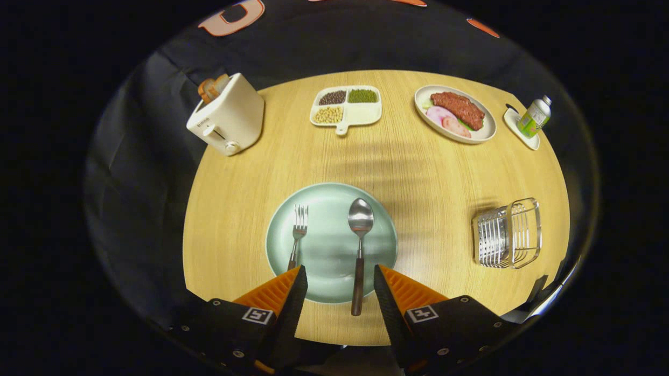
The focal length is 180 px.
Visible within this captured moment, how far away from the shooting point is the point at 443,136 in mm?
298

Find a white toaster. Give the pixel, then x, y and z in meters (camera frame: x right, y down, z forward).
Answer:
(228, 117), at (-0.221, -0.171, 0.290)

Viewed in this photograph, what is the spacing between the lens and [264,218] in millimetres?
320

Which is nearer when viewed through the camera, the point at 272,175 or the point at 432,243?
the point at 432,243

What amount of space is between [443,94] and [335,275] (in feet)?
1.64

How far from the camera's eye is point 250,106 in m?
0.37

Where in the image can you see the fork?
(298, 233)

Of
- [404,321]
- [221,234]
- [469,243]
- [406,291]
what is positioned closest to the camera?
[404,321]

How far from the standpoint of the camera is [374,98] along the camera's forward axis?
35.8 centimetres

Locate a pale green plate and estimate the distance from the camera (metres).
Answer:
[330, 260], 0.256 metres

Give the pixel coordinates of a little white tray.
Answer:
(520, 131)

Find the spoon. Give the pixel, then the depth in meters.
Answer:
[360,241], 0.252 meters

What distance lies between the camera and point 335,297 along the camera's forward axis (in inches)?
8.44

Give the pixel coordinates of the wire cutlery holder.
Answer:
(507,233)

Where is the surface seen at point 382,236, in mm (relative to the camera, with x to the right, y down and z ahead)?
(71, 82, 247)

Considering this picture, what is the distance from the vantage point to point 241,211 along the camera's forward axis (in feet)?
1.12

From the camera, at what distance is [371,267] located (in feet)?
0.77

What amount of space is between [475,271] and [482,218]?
0.11m

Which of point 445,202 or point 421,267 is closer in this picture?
point 421,267

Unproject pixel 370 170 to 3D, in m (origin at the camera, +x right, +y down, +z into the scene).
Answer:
(0.064, -0.036, 0.308)

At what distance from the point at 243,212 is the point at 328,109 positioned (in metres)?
0.33

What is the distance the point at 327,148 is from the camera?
1.140 ft

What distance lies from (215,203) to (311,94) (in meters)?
0.43
